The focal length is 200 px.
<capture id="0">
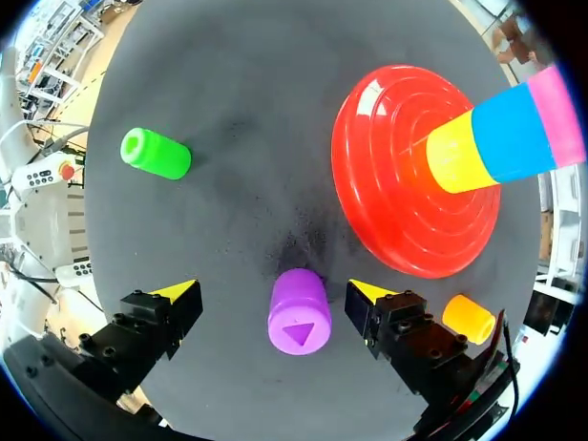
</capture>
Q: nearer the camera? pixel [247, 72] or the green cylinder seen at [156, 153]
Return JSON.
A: {"answer": "green cylinder seen at [156, 153]"}
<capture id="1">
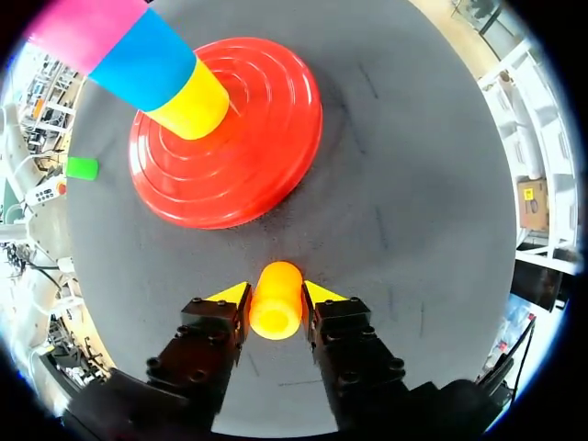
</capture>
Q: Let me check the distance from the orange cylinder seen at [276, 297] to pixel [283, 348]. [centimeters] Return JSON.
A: {"answer_cm": 8.9}
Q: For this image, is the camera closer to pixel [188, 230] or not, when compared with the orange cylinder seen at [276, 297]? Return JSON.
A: {"answer": false}
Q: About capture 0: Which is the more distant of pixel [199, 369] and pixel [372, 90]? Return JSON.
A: {"answer": "pixel [199, 369]"}
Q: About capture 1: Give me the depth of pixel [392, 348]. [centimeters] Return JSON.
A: {"answer_cm": 12.2}
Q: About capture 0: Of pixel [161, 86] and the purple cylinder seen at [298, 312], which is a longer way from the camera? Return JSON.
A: {"answer": "pixel [161, 86]"}
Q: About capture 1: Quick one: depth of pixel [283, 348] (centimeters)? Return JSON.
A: {"answer_cm": 13.6}
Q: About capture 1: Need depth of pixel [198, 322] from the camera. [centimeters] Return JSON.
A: {"answer_cm": 6.7}
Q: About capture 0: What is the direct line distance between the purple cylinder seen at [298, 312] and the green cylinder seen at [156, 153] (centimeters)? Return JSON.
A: {"answer_cm": 12.0}
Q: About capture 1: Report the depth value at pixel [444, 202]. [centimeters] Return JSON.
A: {"answer_cm": 11.5}
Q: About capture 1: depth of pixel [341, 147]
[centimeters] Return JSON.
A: {"answer_cm": 12.7}
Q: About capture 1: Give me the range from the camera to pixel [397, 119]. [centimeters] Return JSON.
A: {"answer_cm": 12.0}
